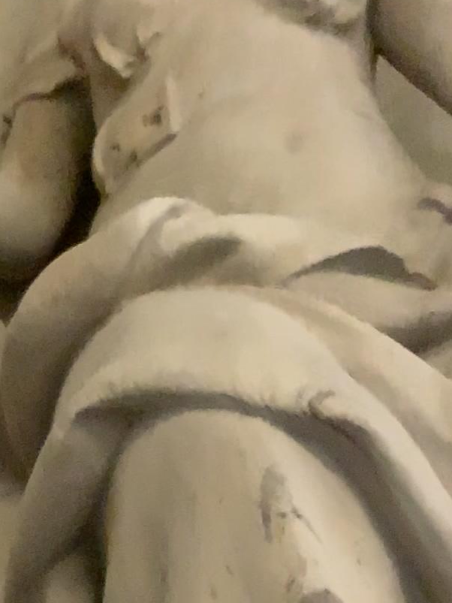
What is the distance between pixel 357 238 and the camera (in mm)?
1757

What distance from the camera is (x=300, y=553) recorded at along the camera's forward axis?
1.07m

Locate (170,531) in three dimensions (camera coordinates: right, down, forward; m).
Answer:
(-0.05, 0.22, 1.14)

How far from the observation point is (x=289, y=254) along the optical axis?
165 centimetres

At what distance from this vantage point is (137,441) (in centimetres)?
124

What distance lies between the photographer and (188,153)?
212 centimetres

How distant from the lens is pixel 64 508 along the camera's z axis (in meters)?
1.33

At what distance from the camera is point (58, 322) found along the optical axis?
1604 millimetres

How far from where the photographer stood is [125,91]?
2280 millimetres

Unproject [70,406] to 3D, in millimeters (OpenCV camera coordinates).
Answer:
(-169, 114, 1307)

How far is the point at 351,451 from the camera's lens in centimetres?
117
